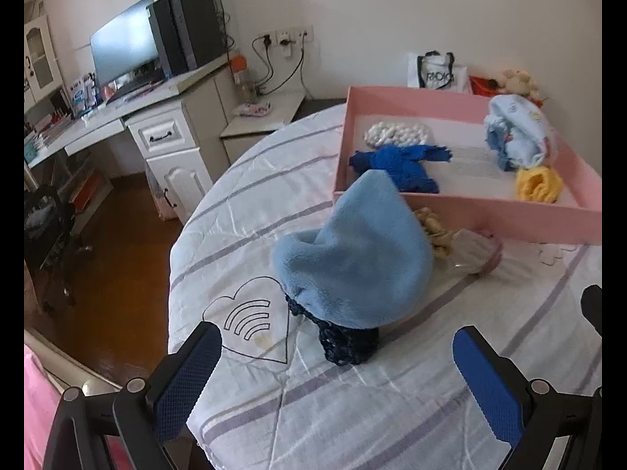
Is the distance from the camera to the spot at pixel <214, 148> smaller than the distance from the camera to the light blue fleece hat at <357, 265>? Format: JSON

{"estimate": false}

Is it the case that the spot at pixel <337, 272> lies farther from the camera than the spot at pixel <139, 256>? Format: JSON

{"estimate": false}

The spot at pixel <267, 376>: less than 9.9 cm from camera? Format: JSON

{"estimate": false}

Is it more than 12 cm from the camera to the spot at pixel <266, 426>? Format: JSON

{"estimate": true}

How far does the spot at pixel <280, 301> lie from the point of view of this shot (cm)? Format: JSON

{"estimate_cm": 26.5}

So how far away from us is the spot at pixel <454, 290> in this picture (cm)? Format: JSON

{"estimate_cm": 23.4}

